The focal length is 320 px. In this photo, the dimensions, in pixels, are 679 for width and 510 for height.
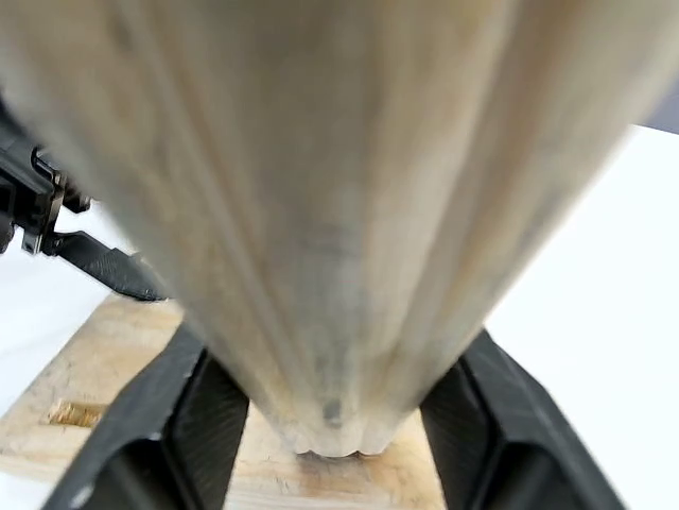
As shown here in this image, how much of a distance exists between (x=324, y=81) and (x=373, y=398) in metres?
0.06

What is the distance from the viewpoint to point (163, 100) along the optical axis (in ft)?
0.10

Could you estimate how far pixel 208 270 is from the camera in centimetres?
4.6

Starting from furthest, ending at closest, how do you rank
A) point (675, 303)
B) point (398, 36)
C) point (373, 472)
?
point (675, 303) → point (373, 472) → point (398, 36)

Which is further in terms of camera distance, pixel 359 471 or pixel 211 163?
pixel 359 471

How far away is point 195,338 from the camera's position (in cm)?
6.7

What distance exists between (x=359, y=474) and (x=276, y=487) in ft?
0.09

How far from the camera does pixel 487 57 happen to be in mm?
29

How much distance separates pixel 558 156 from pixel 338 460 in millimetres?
107

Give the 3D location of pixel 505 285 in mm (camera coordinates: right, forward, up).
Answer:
(26, 50, -2)

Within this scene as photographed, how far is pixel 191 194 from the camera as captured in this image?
1.51 inches

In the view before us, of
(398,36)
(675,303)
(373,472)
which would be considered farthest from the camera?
(675,303)

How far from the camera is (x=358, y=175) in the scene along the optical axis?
3.5 cm

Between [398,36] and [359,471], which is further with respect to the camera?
[359,471]

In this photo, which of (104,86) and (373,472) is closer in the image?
(104,86)

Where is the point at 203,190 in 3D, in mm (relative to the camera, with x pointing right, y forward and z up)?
(-16, 38, 10)

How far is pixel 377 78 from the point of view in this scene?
0.096ft

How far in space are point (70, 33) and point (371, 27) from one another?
27mm

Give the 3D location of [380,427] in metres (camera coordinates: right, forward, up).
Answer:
(0.011, 0.082, -0.039)

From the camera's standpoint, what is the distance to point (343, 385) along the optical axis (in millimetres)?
63

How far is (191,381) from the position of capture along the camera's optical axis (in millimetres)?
59

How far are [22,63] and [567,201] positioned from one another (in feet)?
0.20
